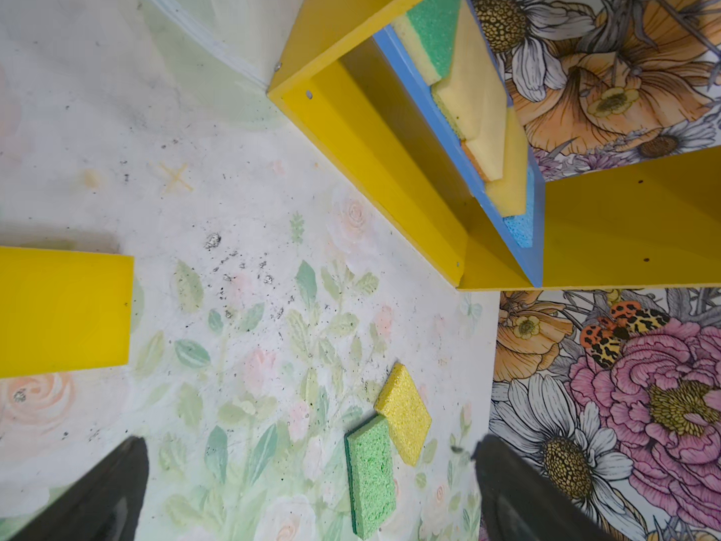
[INFO] estimated 3D distance, point (99, 252) to point (527, 25): 65.7 cm
[INFO] measured distance point (505, 200) to point (595, 38): 33.7 cm
[INFO] depth to point (581, 87): 63.3 cm
[INFO] spatial distance point (581, 87) to point (374, 134): 40.0 cm
[INFO] point (595, 38) depth (from camera): 56.6 cm
[INFO] point (505, 200) range from camera: 43.4 cm
[INFO] camera depth of point (374, 134): 48.5 cm
[INFO] camera-to-point (527, 25) distance: 56.2 cm
